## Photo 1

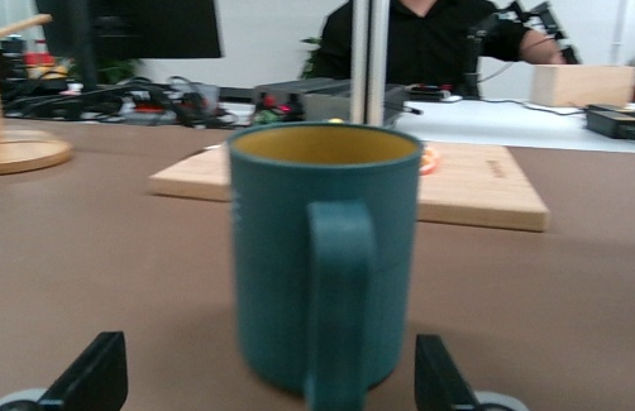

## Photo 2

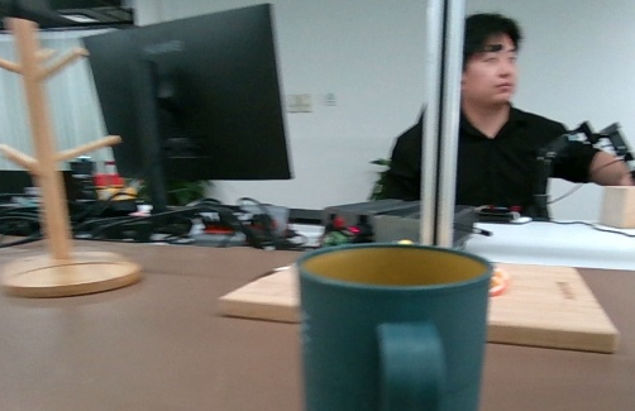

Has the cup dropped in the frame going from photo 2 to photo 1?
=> No.
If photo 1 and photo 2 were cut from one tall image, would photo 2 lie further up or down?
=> Up.
